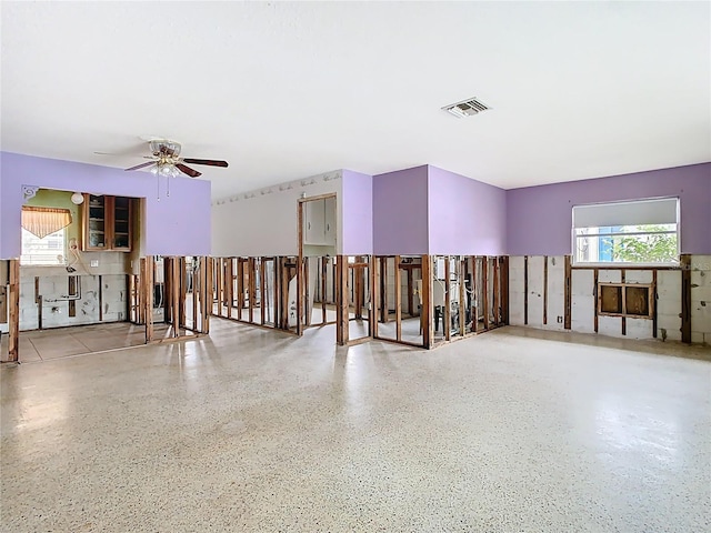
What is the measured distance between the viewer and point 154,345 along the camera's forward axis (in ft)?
18.4

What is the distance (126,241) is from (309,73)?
20.0 feet

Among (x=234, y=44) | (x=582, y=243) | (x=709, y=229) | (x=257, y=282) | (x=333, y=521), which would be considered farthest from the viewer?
(x=257, y=282)

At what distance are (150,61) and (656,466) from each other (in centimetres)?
403

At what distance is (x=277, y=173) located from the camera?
596cm

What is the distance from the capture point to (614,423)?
297cm

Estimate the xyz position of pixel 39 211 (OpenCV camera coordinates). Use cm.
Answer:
(-534, -93, 662)

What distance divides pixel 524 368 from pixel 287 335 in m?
3.60

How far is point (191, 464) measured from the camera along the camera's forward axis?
240 centimetres

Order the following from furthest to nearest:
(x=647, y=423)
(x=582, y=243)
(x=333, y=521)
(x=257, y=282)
(x=257, y=282) > (x=582, y=243) > (x=647, y=423) > (x=333, y=521)

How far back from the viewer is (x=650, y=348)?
211 inches

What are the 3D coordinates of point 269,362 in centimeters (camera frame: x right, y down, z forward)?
(-104, 116, 475)

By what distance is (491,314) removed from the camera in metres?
7.39

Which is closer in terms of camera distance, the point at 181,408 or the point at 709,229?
the point at 181,408

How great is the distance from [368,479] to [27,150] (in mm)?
5128

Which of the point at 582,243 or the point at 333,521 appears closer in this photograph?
the point at 333,521

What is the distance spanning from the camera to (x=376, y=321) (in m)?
6.27

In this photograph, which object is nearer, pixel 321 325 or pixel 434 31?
pixel 434 31

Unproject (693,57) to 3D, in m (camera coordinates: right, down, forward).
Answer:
(2.15, -1.33, 2.49)

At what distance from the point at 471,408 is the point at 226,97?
323 cm

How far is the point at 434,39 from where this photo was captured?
2281 millimetres

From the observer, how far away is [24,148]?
4.40 meters

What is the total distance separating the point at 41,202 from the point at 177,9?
21.0 feet
